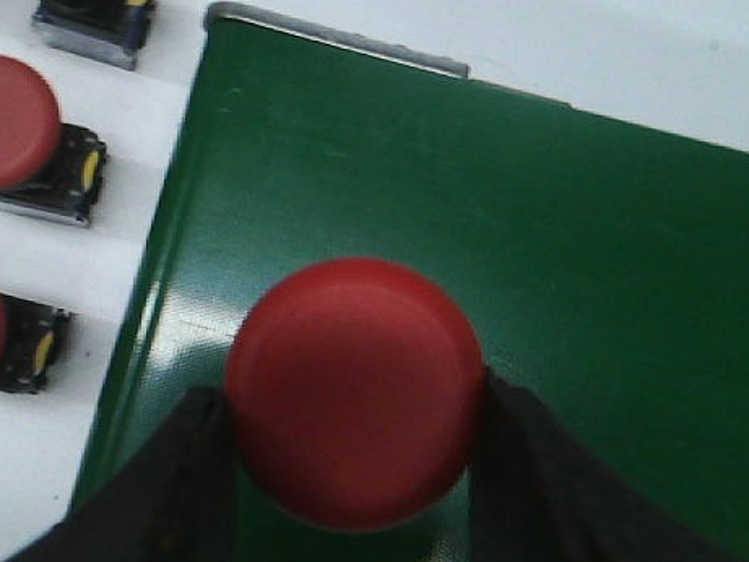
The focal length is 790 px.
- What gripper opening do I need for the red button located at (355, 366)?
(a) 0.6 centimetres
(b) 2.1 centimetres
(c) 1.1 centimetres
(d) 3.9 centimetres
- (d) 3.9 centimetres
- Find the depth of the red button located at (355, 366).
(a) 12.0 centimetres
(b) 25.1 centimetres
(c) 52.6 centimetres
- (a) 12.0 centimetres
